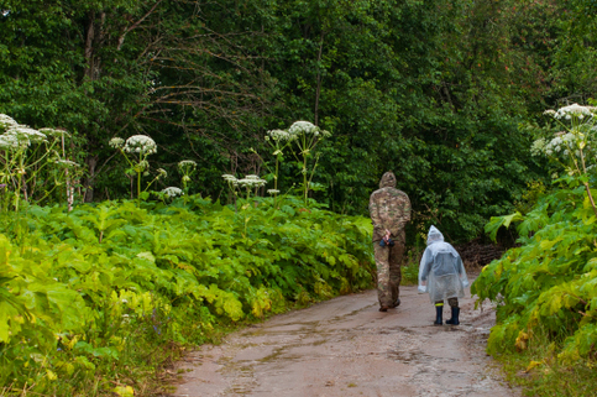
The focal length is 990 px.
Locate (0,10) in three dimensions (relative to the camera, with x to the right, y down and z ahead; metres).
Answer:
(-5.65, -3.59, 19.97)

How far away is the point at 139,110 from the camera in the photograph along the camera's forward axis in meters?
22.1

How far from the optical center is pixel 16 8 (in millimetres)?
19486

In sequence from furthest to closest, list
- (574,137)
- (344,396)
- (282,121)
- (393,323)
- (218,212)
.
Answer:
(282,121), (218,212), (393,323), (574,137), (344,396)

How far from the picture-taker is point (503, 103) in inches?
1155

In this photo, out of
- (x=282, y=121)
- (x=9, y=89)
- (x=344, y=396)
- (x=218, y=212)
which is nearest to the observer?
(x=344, y=396)

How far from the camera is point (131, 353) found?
8837 mm

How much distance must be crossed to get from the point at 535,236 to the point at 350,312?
14.1ft

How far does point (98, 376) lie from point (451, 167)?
2101 cm

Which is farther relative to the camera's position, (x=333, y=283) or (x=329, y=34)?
(x=329, y=34)

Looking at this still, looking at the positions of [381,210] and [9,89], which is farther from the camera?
[9,89]

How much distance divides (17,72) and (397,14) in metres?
10.3

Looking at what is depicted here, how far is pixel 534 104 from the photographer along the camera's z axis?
33.4m

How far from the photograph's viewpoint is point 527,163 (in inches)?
1163

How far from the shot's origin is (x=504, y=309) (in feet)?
35.1

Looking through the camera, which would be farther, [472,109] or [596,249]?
[472,109]

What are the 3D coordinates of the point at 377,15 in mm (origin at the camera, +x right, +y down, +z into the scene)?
(2095, -4809, 26113)

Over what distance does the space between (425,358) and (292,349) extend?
62.3 inches

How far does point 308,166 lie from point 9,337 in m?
17.5

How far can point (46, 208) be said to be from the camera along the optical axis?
1122 centimetres

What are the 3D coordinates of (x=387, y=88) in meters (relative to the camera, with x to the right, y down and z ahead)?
(2.38, -2.94, 26.38)

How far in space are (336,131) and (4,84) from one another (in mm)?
8346

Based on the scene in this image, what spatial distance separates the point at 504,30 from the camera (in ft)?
101
